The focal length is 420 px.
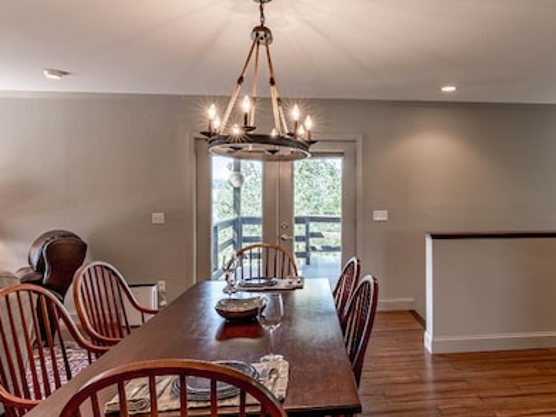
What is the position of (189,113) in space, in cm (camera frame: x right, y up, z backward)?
(-92, 104, -475)

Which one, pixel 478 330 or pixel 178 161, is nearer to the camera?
pixel 478 330

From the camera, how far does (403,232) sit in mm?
4743

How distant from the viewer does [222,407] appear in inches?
50.0

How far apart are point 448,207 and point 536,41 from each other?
2.36 metres

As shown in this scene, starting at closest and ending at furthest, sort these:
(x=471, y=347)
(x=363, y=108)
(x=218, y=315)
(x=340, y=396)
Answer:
(x=340, y=396) → (x=218, y=315) → (x=471, y=347) → (x=363, y=108)

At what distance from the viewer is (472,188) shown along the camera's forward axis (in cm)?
470

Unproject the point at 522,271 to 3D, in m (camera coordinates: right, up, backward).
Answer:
(2.07, -0.53, -3.34)

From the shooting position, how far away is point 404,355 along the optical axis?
344 centimetres

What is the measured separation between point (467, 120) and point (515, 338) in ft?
8.22

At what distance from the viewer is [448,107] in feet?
15.3

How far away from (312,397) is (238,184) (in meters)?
3.67

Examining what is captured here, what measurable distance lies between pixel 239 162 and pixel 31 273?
2.14 metres

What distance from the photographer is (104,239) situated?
484cm

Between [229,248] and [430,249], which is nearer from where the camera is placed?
[430,249]

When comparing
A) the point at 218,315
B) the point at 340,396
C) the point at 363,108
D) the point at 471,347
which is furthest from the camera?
the point at 363,108

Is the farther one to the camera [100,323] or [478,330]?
[478,330]

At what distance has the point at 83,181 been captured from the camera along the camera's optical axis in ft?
15.8

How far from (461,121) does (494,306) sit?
228 centimetres

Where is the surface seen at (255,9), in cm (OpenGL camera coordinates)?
(-12, 111, -237)

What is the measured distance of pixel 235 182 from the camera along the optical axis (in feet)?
15.9

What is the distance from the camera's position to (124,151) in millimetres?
4799

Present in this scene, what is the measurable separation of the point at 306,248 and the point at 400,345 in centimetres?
159
